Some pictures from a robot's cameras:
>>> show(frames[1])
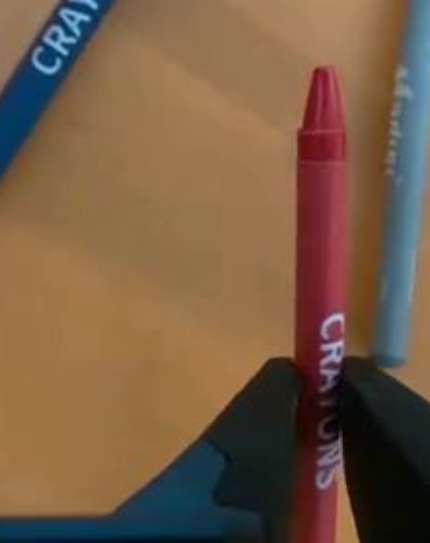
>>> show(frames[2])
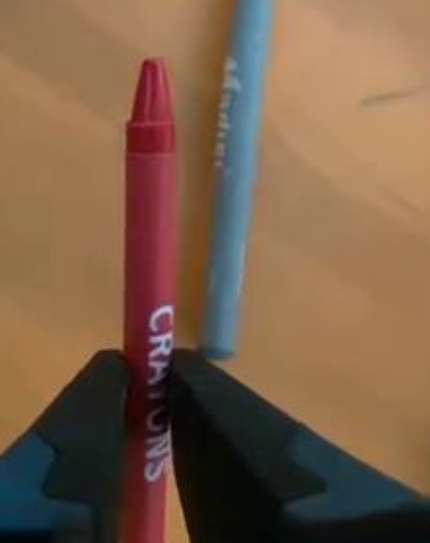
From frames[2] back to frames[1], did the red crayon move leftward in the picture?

no

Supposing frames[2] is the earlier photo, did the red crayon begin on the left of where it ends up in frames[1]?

yes

